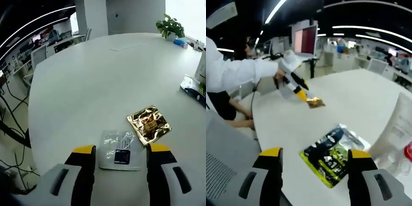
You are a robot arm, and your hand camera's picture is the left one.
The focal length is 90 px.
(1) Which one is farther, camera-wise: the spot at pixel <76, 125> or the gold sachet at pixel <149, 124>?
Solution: The spot at pixel <76, 125>.
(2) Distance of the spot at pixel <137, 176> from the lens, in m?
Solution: 0.090 meters.
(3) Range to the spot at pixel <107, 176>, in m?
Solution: 0.099 meters.
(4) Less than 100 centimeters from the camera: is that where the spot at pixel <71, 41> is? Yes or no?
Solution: No.
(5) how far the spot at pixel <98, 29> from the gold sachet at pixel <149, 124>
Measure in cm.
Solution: 311.1 centimeters.
